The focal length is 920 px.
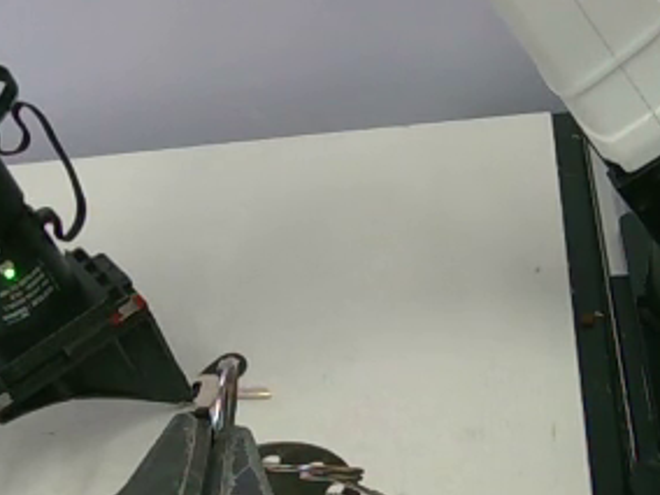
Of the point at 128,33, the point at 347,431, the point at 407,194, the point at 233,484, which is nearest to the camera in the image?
the point at 233,484

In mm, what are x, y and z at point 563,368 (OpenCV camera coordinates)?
(131, 69, 526)

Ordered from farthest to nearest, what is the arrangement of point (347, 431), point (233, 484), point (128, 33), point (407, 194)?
point (128, 33), point (407, 194), point (347, 431), point (233, 484)

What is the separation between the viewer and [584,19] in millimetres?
400

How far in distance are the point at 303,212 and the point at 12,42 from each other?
0.33 meters

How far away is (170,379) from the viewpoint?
522 mm

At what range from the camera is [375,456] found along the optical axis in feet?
1.62

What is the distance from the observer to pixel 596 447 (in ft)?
1.58

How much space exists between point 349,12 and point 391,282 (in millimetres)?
268

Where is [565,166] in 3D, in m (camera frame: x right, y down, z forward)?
(0.169, -0.057, 0.687)

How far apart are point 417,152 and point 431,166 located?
0.02 m

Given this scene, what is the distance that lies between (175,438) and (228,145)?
2.219 ft

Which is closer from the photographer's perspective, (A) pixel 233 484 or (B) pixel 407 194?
(A) pixel 233 484

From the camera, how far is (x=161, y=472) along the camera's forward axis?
4.45 inches

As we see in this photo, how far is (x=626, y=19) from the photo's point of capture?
0.40 meters

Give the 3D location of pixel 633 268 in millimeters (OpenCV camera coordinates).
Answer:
(183, 14, 574)

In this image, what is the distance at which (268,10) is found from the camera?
2.546 feet

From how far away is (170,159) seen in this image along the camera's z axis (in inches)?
31.13

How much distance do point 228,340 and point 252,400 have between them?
61mm

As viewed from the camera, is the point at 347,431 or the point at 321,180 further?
the point at 321,180

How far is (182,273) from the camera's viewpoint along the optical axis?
654 mm

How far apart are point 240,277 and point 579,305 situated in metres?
0.23

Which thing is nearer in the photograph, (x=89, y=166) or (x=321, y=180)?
(x=321, y=180)
